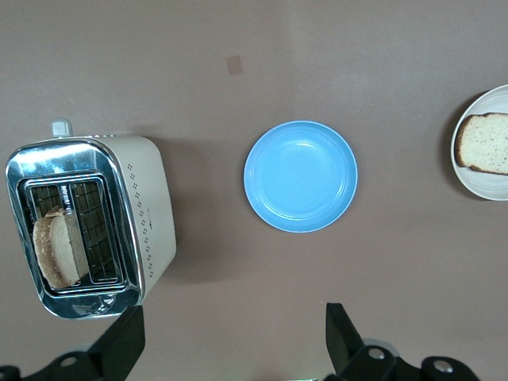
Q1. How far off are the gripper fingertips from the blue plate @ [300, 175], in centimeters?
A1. 40.9 centimeters from the fingertips.

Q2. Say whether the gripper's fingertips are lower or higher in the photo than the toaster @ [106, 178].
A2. The gripper's fingertips are lower in the photo.

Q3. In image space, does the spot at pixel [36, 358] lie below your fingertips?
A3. Yes.

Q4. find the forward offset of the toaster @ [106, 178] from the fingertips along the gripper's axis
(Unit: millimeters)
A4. 228 millimeters or so.

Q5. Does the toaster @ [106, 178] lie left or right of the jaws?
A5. Looks like left.

